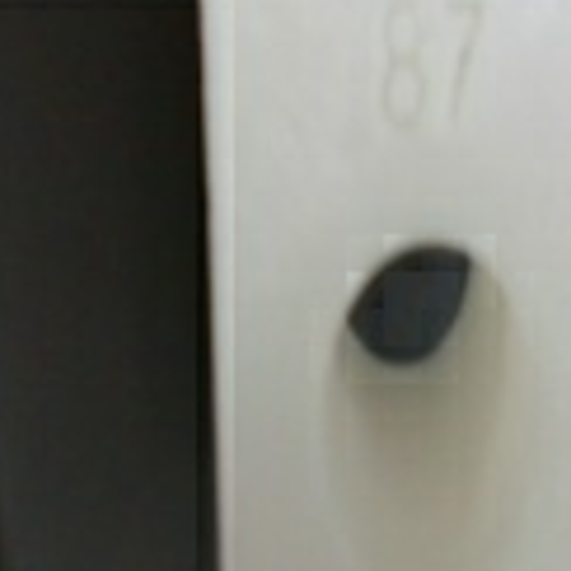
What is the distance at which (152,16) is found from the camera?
12.6 cm

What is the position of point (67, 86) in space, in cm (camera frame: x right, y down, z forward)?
(-3.7, -1.9, 12.9)

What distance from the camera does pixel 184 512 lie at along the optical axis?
13.8cm

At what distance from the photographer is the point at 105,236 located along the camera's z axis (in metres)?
0.132

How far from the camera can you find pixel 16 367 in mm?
137

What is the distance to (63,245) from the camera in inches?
5.25

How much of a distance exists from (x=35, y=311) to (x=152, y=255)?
2.2 cm

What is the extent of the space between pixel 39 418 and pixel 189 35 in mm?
48

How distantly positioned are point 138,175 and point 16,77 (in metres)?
0.022

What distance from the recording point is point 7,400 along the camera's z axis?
0.138m

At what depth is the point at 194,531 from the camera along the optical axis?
0.454ft

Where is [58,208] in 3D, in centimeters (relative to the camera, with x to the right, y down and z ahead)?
(-3.9, -0.8, 13.2)

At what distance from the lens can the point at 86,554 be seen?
5.56 inches

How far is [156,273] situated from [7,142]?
28 mm

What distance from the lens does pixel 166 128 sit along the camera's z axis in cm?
12.8

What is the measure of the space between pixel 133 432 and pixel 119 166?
27 mm

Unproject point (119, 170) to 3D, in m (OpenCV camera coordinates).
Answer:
(-0.028, -0.011, 0.130)
